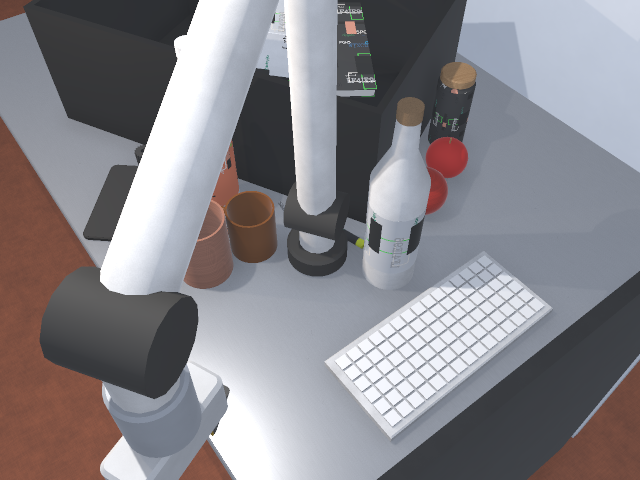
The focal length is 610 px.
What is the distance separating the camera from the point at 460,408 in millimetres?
770

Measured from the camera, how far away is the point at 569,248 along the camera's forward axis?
0.93 meters

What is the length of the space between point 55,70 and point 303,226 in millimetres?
543

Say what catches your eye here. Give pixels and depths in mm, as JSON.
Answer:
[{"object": "keyboard", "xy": [436, 343], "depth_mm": 809}, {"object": "mug", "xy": [255, 237], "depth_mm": 869}]

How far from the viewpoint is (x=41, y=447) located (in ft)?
5.44

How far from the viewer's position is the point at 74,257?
206.6 centimetres

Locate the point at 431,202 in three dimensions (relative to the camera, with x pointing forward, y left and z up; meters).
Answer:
(0.928, -0.169, 0.057)

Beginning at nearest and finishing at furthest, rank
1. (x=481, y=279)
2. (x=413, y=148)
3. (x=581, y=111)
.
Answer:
1. (x=413, y=148)
2. (x=481, y=279)
3. (x=581, y=111)

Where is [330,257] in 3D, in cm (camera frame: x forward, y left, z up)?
(87.7, -1.5, -2.5)

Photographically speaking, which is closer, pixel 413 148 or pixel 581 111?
pixel 413 148

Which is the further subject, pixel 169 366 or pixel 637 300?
pixel 637 300

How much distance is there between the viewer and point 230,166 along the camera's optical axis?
89.2cm

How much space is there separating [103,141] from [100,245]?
24.0 cm

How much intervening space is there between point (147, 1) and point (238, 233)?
23.89 inches

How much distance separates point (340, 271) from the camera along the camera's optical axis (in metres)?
0.91

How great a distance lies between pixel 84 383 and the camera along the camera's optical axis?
177.6 centimetres

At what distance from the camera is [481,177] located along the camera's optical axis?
102.7cm

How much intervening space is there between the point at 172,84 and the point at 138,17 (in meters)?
0.88
